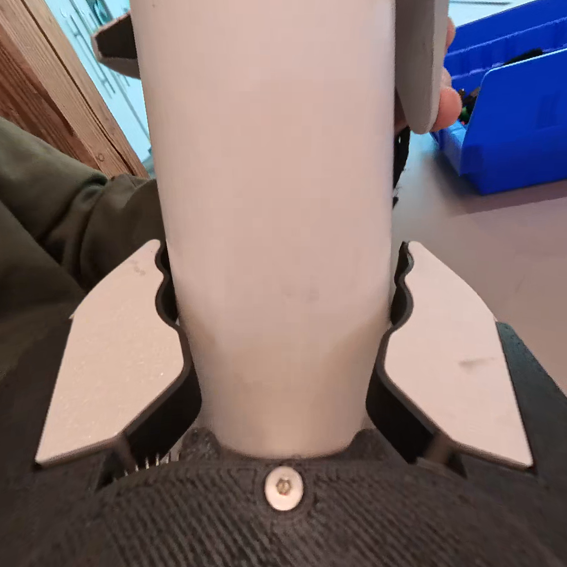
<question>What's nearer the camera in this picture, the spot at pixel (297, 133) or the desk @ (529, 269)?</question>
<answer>The spot at pixel (297, 133)</answer>
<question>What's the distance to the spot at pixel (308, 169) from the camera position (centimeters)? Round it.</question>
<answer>Approx. 8 cm</answer>
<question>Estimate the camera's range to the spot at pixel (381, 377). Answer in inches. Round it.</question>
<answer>Approx. 3 in</answer>
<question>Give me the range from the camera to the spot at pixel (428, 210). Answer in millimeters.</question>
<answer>Approx. 290 mm</answer>
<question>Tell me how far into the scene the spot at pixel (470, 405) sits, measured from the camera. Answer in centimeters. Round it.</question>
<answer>Approx. 7 cm</answer>
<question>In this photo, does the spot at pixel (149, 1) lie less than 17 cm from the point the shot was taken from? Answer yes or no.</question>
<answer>Yes</answer>
